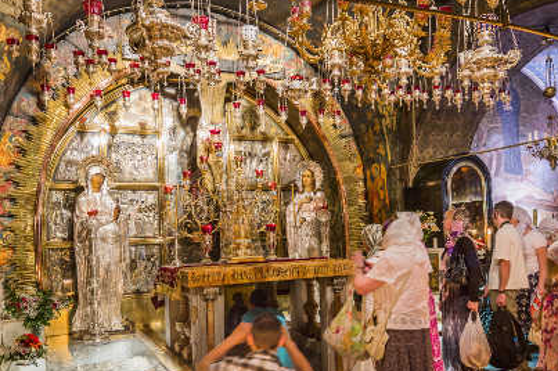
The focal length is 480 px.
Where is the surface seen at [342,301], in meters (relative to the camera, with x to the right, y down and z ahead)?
(0.79, 1.45, 5.81)

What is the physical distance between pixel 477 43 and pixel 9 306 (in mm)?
7199

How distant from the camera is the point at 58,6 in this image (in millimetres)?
7919

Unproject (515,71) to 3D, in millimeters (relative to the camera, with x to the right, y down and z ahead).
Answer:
(4808, -2257, 10032)

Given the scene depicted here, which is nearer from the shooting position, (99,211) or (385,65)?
(385,65)

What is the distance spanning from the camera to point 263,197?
33.5ft

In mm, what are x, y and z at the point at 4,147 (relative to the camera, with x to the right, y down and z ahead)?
(-4248, -548, 7649)

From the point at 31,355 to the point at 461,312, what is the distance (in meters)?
5.34

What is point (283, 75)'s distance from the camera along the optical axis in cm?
1027

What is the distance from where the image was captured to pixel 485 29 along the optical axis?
508 centimetres

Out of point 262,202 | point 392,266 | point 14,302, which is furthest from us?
point 262,202

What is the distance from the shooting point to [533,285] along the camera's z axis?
21.4 ft

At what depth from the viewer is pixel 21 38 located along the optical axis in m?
7.47

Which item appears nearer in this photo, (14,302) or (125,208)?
(14,302)

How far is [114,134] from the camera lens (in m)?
9.01

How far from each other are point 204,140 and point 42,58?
2.89 metres

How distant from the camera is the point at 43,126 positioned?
26.0 ft

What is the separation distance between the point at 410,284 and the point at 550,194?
12.3 m

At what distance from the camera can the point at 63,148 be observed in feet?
27.5

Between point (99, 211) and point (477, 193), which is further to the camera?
point (477, 193)

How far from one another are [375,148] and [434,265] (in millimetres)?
2878

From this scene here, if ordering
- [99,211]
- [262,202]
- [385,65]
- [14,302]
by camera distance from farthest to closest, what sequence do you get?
[262,202] → [99,211] → [14,302] → [385,65]

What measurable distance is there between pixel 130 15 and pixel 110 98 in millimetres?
1515
